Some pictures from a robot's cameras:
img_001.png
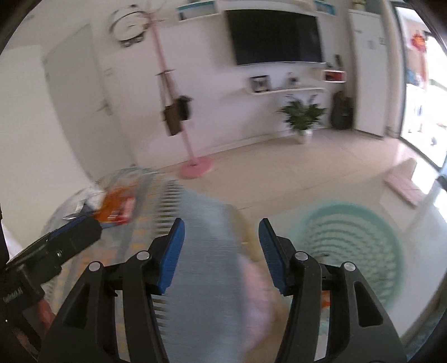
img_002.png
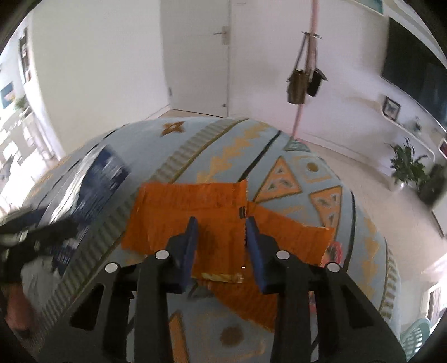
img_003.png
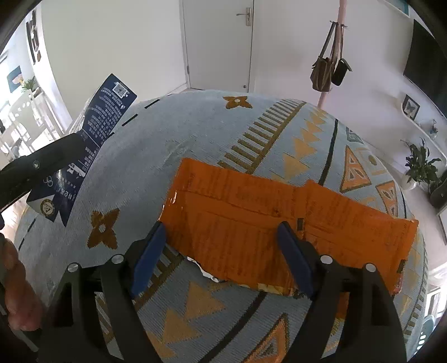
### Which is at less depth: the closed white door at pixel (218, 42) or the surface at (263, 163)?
the surface at (263, 163)

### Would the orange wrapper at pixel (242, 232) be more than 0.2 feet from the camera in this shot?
yep

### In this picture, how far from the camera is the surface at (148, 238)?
0.3 feet

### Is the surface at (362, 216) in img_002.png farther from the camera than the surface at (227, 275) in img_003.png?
yep

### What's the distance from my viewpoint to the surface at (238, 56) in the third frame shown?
4.3 feet

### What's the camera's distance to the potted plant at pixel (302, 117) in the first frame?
4.9 feet

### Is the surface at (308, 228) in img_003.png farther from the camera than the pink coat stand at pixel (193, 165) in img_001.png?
nope

